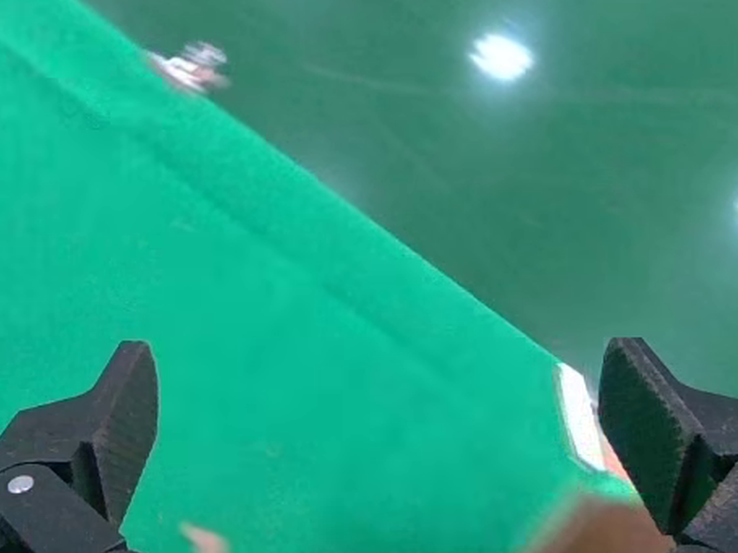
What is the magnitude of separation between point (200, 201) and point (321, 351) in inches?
6.99

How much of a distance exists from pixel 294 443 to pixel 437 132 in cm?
29.9

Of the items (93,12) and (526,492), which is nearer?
(526,492)

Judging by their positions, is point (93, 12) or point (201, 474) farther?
point (93, 12)

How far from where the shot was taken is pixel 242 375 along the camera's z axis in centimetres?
53.0

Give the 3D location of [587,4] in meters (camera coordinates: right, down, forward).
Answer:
(0.206, -0.257, 0.693)

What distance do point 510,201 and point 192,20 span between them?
1.221ft

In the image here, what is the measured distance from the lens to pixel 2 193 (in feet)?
2.034

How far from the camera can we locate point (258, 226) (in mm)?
592

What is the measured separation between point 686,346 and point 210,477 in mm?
359

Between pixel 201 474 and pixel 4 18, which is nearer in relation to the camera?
pixel 201 474

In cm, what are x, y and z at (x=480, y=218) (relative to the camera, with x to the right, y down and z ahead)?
(9.0, -4.7, 58.5)

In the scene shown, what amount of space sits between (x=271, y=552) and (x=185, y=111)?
0.402m

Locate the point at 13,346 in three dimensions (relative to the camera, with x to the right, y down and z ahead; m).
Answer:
(-0.284, 0.056, 0.548)

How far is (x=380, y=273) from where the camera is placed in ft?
1.856

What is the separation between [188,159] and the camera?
0.629 meters

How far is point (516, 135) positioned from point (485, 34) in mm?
121

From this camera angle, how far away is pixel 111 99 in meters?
0.668

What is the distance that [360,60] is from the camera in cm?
67.4

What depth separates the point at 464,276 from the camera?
0.561 metres

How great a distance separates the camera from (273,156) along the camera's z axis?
0.626 m
